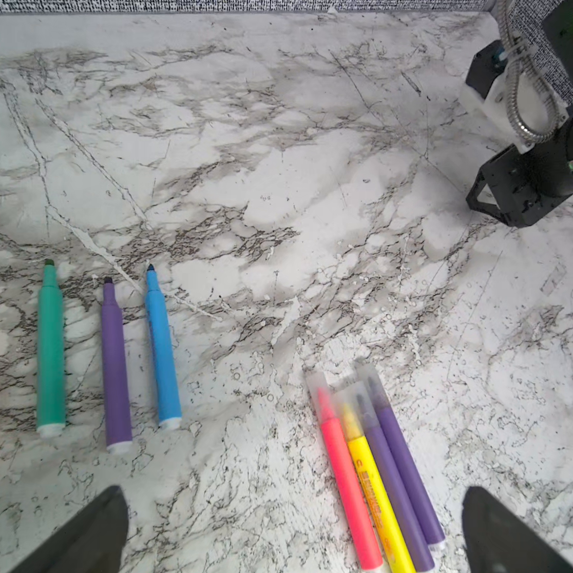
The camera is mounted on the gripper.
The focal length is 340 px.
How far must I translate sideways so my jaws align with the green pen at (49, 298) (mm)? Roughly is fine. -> Left 173 millimeters
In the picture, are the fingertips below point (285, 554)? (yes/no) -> No
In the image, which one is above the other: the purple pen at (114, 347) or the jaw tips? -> The purple pen at (114, 347)
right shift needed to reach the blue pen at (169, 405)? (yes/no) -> No
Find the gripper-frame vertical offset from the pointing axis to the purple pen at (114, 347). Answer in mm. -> Down 46 millimeters
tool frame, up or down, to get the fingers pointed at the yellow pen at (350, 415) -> Down
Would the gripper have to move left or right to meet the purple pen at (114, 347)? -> Left
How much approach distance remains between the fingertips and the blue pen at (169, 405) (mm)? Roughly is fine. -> 120 millimeters
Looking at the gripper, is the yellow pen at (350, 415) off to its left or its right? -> Right
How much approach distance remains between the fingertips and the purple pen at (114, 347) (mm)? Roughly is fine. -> 144 millimeters
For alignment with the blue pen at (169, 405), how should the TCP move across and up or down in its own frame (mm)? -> Left 84 millimeters, down 75 millimeters
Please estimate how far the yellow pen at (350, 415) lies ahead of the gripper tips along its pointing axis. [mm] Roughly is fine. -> 138 millimeters
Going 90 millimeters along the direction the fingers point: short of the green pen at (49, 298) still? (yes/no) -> Yes
